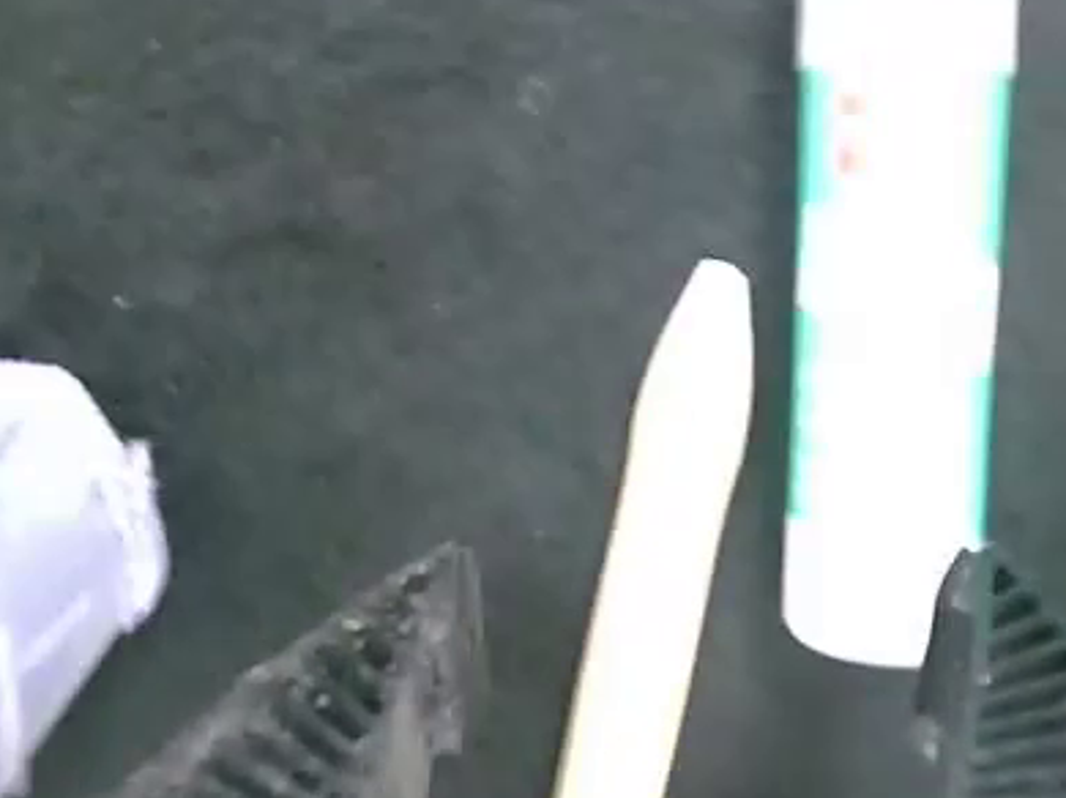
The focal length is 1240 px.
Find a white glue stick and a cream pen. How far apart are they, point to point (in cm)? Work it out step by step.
White glue stick: at (900, 225), depth ≈ 14.9 cm
Cream pen: at (632, 690), depth ≈ 15.1 cm
Offset in the image plane ≈ 6.5 cm
Depth offset = 15.1 − 14.9 = 0.2 cm
Distance = √(offset in the image plane² + depth offset²) = √(6.5² + 0.2²) = 6.5 cm
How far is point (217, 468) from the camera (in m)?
0.15
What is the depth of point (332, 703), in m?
0.11
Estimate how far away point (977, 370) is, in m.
0.15
